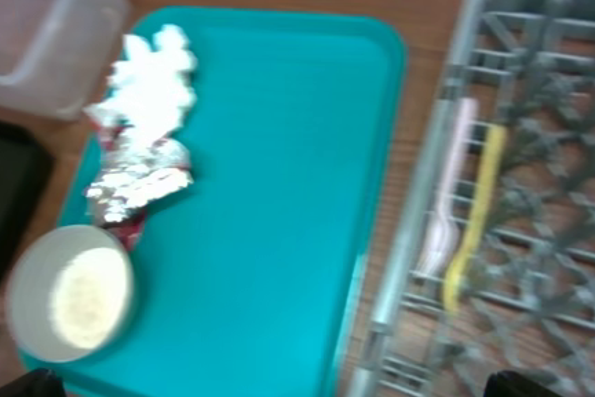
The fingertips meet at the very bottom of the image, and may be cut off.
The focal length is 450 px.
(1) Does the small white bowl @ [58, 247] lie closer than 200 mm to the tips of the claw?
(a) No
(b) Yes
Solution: (a) No
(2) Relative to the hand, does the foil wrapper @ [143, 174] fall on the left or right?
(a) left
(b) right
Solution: (a) left
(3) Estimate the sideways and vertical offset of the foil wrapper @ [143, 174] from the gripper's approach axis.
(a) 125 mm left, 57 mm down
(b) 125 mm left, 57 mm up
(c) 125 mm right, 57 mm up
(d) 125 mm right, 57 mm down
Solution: (a) 125 mm left, 57 mm down
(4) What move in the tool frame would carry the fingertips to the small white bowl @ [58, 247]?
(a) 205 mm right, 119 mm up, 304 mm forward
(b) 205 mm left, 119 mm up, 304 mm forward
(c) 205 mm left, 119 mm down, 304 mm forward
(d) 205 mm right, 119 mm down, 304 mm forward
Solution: (c) 205 mm left, 119 mm down, 304 mm forward
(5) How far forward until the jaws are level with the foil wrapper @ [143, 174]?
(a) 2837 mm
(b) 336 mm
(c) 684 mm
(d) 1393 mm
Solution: (b) 336 mm
